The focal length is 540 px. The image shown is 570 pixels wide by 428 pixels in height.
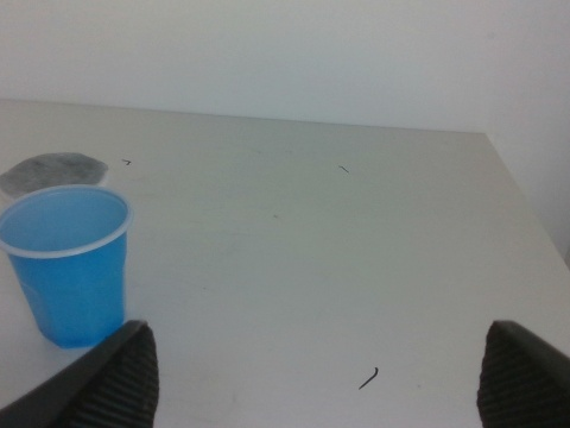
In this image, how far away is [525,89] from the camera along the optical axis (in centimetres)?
60.9

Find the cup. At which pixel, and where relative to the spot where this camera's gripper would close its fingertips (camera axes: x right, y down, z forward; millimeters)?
(65, 264), offset (-119, -6, 155)

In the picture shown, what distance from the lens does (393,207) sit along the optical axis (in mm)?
480

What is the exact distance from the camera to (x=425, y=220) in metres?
0.46

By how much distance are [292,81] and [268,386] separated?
1.303 ft

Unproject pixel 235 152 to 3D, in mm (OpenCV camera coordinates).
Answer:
(-51, -63, 556)

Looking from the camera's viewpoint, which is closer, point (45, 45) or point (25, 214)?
point (25, 214)

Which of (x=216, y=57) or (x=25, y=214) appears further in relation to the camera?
(x=216, y=57)

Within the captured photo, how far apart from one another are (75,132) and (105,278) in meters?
0.32

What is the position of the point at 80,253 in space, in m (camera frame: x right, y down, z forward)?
(-0.104, 0.020, 0.275)

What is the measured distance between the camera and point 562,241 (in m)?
0.72

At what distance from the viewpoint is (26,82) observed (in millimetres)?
626

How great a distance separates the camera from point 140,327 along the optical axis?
0.361ft

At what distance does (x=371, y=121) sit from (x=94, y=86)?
32.3 centimetres

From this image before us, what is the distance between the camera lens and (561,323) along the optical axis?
36.1cm

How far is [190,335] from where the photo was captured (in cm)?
33.1

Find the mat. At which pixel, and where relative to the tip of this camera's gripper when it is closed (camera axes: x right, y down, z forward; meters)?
(50,170), offset (-0.221, -0.071, 0.374)

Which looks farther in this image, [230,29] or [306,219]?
[230,29]

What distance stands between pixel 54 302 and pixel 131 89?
15.31 inches
